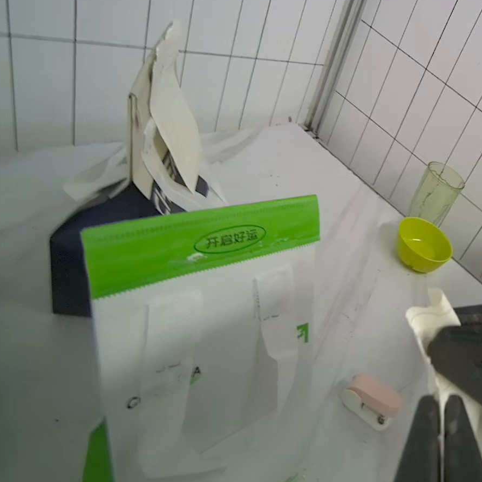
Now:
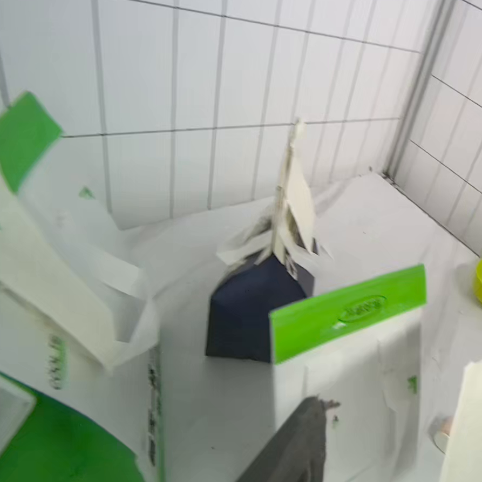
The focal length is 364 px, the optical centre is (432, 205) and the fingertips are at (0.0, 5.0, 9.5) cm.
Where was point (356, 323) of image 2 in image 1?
[221, 256]
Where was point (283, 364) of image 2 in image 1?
[108, 299]
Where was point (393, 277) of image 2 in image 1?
[275, 206]
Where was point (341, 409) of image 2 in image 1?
[204, 360]
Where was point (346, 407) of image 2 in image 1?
[210, 357]
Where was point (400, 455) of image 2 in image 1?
[285, 410]
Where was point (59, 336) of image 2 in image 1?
out of view
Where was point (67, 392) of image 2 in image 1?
out of view
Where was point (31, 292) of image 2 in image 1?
out of view
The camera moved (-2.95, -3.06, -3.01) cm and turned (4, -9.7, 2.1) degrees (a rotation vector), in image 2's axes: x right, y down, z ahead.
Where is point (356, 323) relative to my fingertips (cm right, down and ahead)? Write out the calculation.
Match in image 1: (221, 256)
Lens distortion: small
With the camera's turn undone = (221, 256) rotated by (-4, 9.7, -2.1) degrees = (297, 283)
Disparity in x = 297 − 356 = -59 px
Pixels from centre = 297 − 432 = -135 px
Depth = (focal length × move right − pixels from centre × move ahead) / disparity = (364 × (-2.95) − (-135) × (-3.01)) / (-59) = (-1073.8 − 406.35) / (-59) = -1480.15 / (-59) = 25.1 cm
Right of the camera ≈ -5.3 cm
Down from the camera ≈ 7.6 cm
Offset = (right, down, depth) − fingertips = (-5.3, 7.6, 25.1) − (0.0, 5.0, 9.5) = (-5.3, 2.6, 15.6) cm
Between the fingers? no
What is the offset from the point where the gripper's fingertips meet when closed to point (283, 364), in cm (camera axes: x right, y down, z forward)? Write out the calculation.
Match in image 1: (108, 299)
Lens distortion: small
With the camera's turn undone = (108, 299) rotated by (-4, 9.7, -2.1) degrees = (203, 323)
Disparity in x = 203 − 283 = -80 px
Pixels from centre = 203 − 432 = -229 px
Depth = (focal length × move right − pixels from centre × move ahead) / disparity = (364 × (-2.95) − (-229) × (-3.01)) / (-80) = (-1073.8 − 689.29) / (-80) = -1763.09 / (-80) = 22.0 cm
Right of the camera ≈ -9.0 cm
Down from the camera ≈ 9.0 cm
Offset = (right, down, depth) − fingertips = (-9.0, 9.0, 22.0) − (0.0, 5.0, 9.5) = (-9.0, 4.0, 12.5) cm
Between the fingers? no
